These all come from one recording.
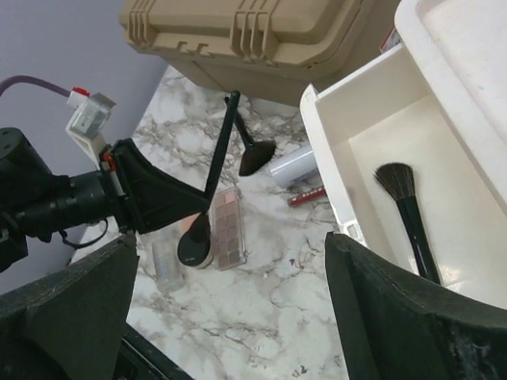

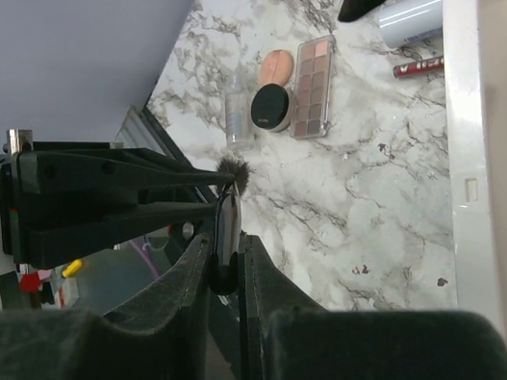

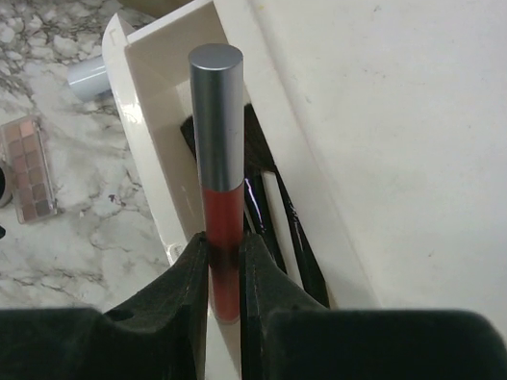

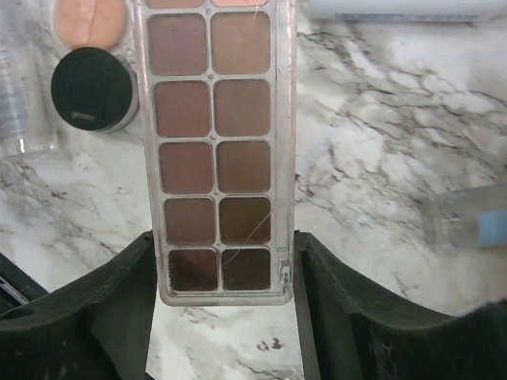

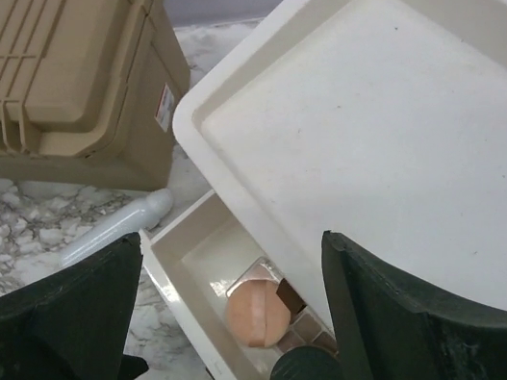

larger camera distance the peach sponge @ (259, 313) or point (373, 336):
the peach sponge @ (259, 313)
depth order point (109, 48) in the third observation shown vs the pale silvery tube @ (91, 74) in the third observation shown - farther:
the pale silvery tube @ (91, 74) in the third observation shown
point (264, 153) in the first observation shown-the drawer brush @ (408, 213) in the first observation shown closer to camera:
the drawer brush @ (408, 213) in the first observation shown
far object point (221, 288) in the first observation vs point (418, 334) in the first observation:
point (221, 288) in the first observation
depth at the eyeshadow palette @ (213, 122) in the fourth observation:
122 mm
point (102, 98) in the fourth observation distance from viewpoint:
279 mm
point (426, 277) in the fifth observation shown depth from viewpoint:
197 mm
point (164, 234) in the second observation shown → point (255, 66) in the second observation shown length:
339 mm
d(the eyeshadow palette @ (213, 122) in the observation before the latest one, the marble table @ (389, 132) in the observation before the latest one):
203 mm
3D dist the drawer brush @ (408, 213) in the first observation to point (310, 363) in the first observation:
260 mm
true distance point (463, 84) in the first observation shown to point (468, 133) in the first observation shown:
38 mm
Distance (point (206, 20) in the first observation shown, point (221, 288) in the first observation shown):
375 mm
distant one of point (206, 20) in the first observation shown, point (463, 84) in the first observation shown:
point (206, 20) in the first observation shown
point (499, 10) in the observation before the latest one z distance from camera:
247 mm
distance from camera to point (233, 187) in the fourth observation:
128 mm
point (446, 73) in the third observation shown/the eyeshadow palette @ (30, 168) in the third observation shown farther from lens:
the eyeshadow palette @ (30, 168) in the third observation shown
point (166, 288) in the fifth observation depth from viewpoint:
311 mm
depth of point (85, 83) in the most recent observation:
326 mm
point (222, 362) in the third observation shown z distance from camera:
182 mm
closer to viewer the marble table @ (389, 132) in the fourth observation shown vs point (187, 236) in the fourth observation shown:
point (187, 236) in the fourth observation shown
